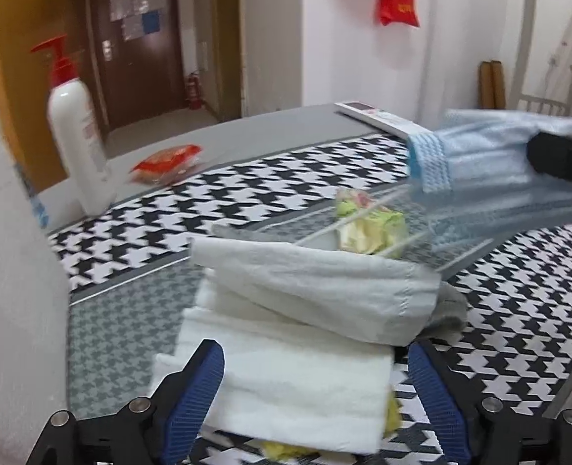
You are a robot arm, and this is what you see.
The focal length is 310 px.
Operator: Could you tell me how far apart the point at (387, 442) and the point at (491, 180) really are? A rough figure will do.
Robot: Around 13 cm.
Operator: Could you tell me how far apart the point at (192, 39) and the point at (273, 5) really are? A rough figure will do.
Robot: Around 235 cm.
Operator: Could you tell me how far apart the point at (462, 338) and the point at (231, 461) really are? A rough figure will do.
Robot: Around 15 cm.
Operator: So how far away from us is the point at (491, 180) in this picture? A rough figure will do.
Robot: Around 10 cm.
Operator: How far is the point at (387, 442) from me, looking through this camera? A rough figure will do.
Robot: Around 11 cm.
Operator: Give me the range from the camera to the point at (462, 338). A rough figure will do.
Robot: Around 15 cm.
